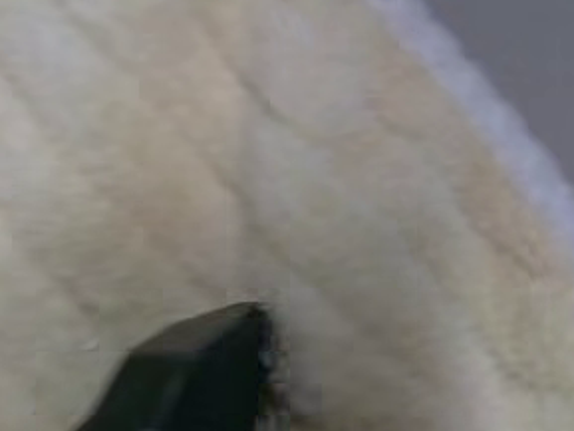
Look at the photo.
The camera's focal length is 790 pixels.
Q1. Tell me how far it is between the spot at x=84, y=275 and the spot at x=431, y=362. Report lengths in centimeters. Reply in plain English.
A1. roughly 4.8 centimeters

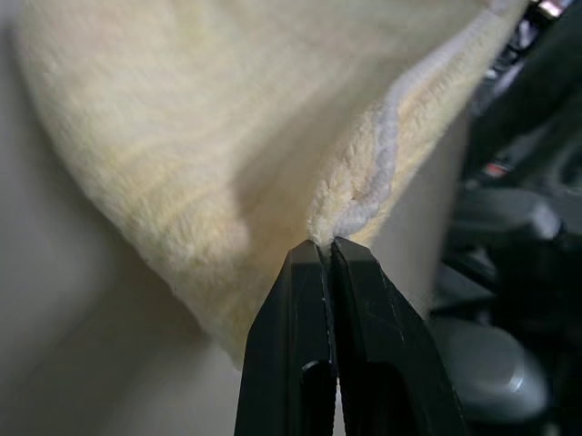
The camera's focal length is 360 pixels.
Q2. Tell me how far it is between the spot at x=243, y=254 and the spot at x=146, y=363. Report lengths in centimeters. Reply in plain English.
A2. roughly 5.1 centimeters

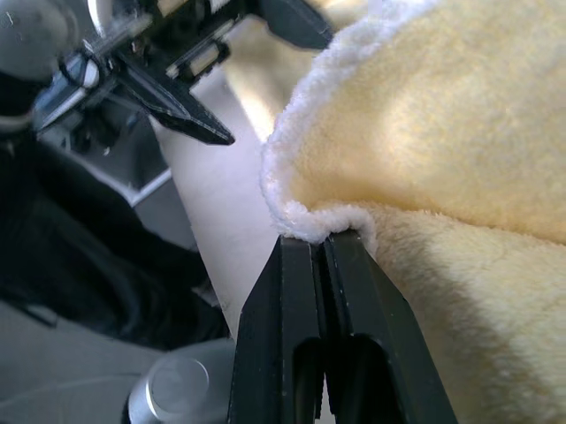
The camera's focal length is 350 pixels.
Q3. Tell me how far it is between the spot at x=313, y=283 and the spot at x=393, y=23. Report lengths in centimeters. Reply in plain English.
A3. roughly 6.3 centimeters

